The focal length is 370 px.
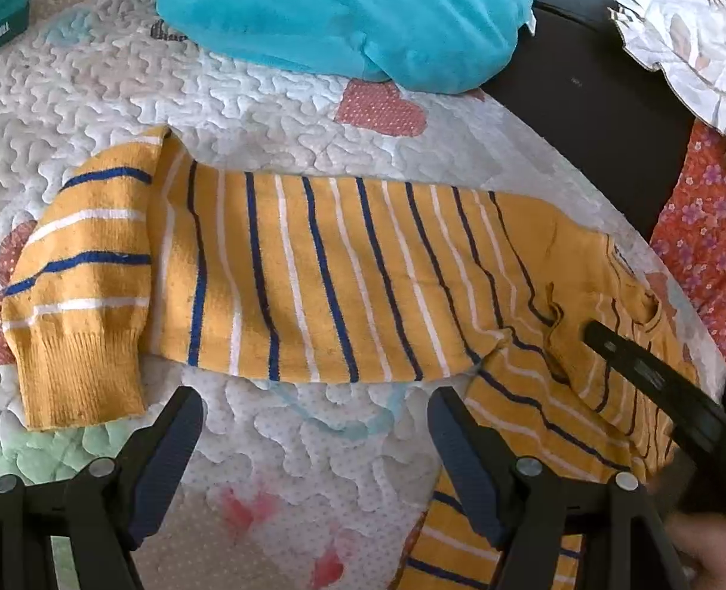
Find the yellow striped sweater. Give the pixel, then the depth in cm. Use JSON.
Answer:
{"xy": [319, 280], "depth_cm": 21.2}

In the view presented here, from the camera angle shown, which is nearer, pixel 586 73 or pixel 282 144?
pixel 282 144

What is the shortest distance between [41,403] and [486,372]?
245 millimetres

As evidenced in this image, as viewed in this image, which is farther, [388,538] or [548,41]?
[548,41]

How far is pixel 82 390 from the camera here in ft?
0.392

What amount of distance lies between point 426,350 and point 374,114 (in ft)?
0.692

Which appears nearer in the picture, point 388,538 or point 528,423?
point 388,538

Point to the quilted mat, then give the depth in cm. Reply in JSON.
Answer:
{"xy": [21, 143], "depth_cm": 15.6}

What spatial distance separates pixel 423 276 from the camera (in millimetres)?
239

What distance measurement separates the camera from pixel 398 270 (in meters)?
0.235

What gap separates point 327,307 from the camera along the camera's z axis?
207 millimetres

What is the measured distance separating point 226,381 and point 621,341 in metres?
0.246

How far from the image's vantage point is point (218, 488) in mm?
147

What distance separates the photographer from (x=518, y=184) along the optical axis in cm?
33.8

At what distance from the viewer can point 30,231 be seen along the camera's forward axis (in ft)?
0.487

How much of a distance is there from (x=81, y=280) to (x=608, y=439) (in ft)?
1.173

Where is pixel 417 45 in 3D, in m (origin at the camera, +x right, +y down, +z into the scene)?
(0.054, -0.213, 0.262)

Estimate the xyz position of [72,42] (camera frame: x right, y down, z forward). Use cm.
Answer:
(-26.0, -24.1, 19.7)

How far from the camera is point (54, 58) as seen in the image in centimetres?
18.5
